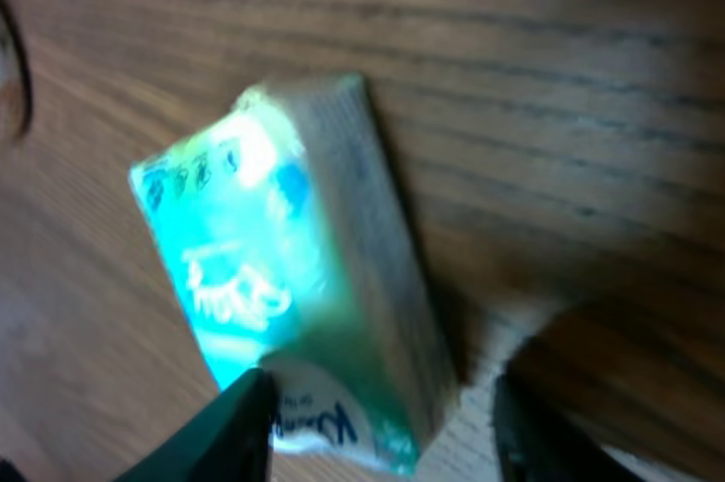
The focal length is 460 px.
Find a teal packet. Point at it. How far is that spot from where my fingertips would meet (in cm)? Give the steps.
Where the fingertips would meet: at (392, 393), depth ≈ 9.5 cm
Teal packet: at (267, 200), depth ≈ 7.6 cm
Ahead = object depth - fingertip depth = 7.6 - 9.5 = -1.9 cm
Right of the fingertips ≈ -2.1 cm
Down from the fingertips ≈ -3.9 cm
Distance = √(ahead² + right² + down²) = √((-1.9)² + (-2.1)² + (-3.9)²) = 4.8 cm
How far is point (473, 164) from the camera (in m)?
0.085
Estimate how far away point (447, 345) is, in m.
0.101
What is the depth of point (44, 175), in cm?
18.0
